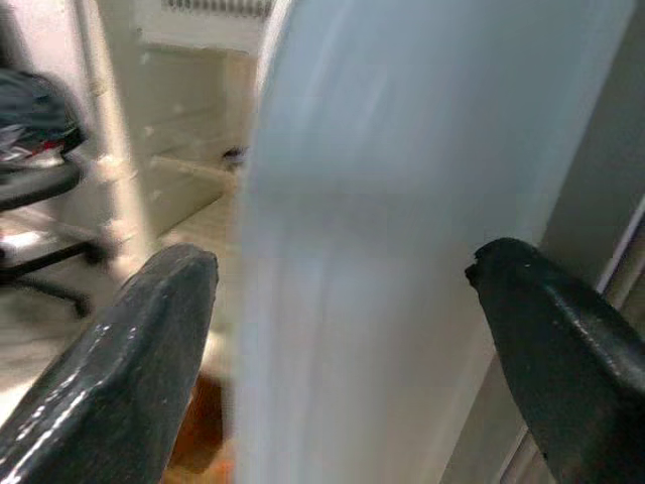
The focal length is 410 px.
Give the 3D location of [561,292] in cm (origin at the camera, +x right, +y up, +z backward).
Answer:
(4.2, -1.0, -7.1)

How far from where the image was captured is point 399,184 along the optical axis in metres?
0.100

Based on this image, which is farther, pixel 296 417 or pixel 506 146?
pixel 296 417

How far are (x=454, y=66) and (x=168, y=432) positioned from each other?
0.096 metres

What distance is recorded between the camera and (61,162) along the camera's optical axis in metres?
1.033

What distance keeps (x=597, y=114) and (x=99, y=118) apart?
0.694 m

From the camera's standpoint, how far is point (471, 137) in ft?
0.312

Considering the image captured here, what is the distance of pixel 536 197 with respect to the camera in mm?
97

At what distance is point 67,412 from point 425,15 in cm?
9.9

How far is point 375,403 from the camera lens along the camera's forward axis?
131 mm

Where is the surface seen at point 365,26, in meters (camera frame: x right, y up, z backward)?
(0.010, 0.048, -0.092)

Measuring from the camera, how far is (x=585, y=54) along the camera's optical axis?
3.40 inches

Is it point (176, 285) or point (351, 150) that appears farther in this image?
point (351, 150)

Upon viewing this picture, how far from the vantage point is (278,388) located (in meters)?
0.132

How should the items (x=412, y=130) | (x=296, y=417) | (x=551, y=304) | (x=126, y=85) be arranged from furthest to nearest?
(x=126, y=85)
(x=296, y=417)
(x=412, y=130)
(x=551, y=304)

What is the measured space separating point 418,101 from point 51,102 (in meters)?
1.240

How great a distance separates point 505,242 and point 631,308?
0.033 m

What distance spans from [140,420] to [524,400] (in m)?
0.071

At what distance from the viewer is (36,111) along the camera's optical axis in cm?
100.8

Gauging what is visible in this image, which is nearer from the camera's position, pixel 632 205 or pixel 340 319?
pixel 632 205

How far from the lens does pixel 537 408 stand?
0.250ft

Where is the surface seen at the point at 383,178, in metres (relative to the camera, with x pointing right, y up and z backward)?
(0.015, 0.014, -0.100)

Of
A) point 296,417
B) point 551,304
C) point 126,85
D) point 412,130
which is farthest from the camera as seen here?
point 126,85
